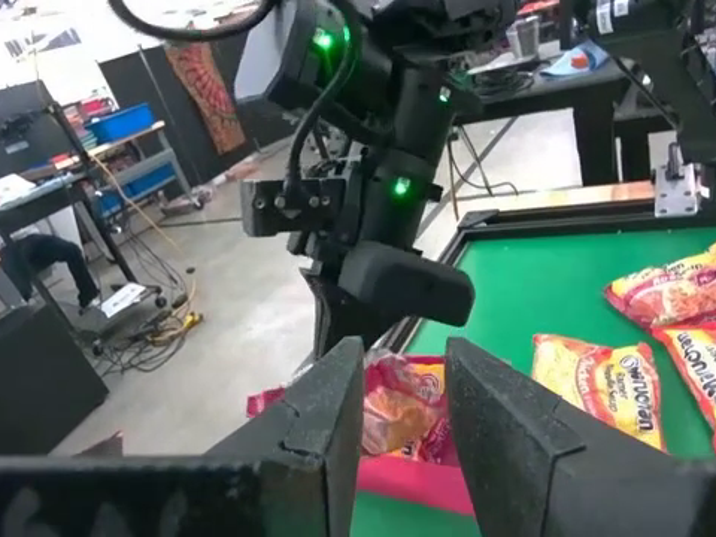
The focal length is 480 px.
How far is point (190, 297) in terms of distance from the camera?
322.3 centimetres

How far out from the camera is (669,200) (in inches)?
27.25

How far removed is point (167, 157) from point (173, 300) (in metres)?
2.312

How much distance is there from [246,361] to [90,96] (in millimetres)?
4279

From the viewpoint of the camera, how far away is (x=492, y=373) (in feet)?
0.275

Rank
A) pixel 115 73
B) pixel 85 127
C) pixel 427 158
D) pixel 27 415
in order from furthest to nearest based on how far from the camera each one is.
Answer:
1. pixel 115 73
2. pixel 85 127
3. pixel 27 415
4. pixel 427 158

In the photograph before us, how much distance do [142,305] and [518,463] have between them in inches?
139.89

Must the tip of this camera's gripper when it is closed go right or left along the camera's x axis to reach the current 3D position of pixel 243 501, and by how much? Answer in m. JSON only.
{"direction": "left", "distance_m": 0.019}

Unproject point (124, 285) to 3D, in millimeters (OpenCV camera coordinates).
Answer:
(-1635, 121, 3378)

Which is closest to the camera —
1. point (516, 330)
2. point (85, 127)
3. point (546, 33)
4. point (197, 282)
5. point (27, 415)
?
point (516, 330)

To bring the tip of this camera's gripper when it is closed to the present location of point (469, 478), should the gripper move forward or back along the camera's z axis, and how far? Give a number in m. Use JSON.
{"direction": "back", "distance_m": 0.021}

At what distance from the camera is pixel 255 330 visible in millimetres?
2590

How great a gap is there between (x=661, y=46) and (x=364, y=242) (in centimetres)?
39.7

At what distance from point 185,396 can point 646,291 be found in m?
2.143

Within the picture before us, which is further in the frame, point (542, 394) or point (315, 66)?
point (315, 66)

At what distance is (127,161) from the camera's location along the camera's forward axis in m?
4.837

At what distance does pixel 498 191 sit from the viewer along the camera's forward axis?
318.4cm

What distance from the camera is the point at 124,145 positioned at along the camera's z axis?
4.763 meters

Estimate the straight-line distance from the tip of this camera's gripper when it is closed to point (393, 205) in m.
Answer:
0.183

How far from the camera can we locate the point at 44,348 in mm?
2171

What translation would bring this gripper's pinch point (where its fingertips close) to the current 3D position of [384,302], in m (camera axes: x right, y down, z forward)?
(0.001, -0.005, 0.114)

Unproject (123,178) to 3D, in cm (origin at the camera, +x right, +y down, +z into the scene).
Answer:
(-221.4, -85.0, 455.0)

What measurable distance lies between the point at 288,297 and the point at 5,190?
5.515 ft

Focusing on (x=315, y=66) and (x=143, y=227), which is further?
(x=143, y=227)

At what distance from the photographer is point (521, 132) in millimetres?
4067

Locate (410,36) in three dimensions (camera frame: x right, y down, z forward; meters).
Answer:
(0.030, -0.130, 0.271)

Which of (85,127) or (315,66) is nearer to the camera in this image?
(315,66)
